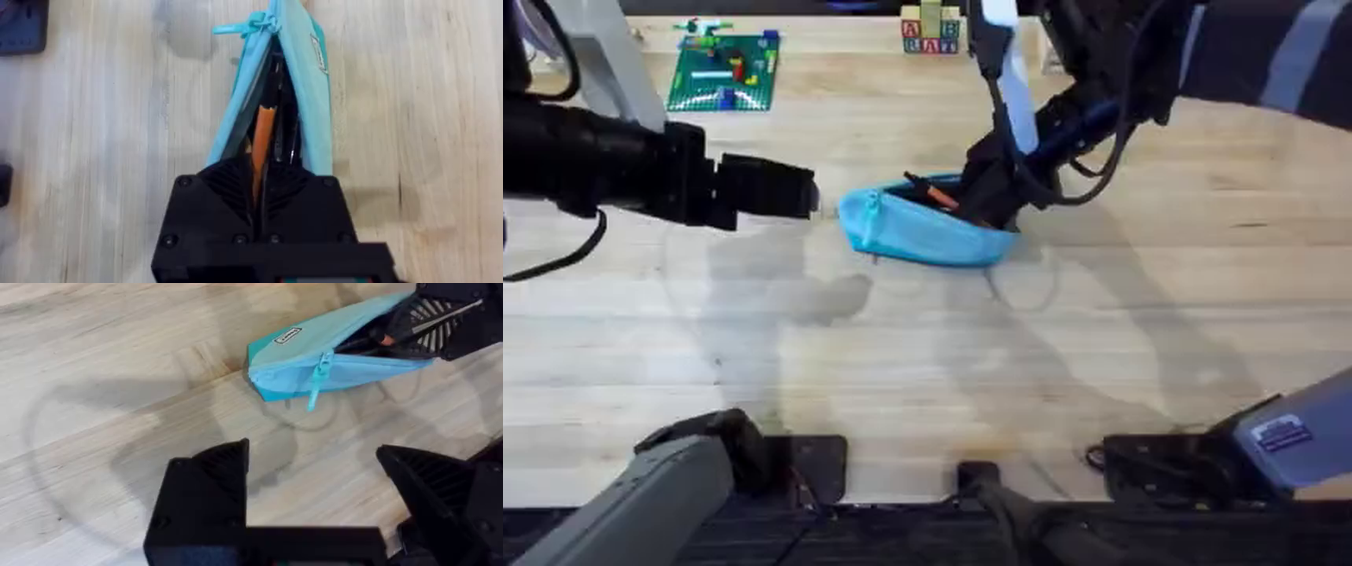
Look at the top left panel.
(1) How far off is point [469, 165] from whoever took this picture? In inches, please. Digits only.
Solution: 10.3
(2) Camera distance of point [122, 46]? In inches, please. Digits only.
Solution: 12.6
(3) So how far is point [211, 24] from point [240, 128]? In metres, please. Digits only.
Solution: 0.156
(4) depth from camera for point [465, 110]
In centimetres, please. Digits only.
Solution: 26.8
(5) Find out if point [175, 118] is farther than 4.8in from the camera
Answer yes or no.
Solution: Yes
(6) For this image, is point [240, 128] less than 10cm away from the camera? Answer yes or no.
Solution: No
